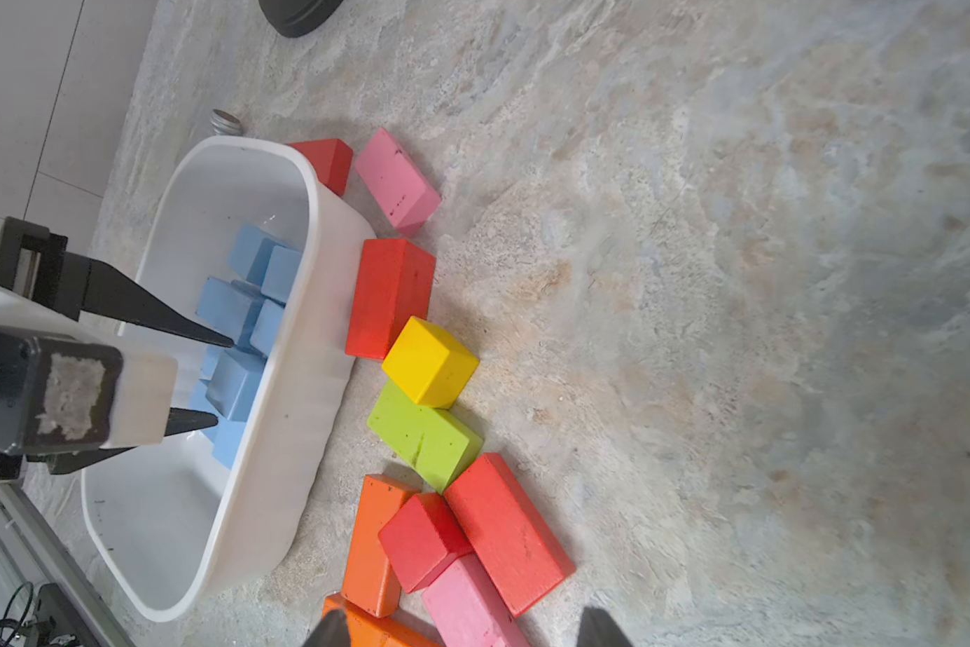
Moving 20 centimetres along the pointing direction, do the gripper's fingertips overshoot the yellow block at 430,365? Yes
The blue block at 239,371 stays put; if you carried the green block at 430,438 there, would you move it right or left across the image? Left
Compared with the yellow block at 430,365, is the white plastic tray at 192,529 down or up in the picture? Down
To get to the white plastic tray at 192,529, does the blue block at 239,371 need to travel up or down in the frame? Down
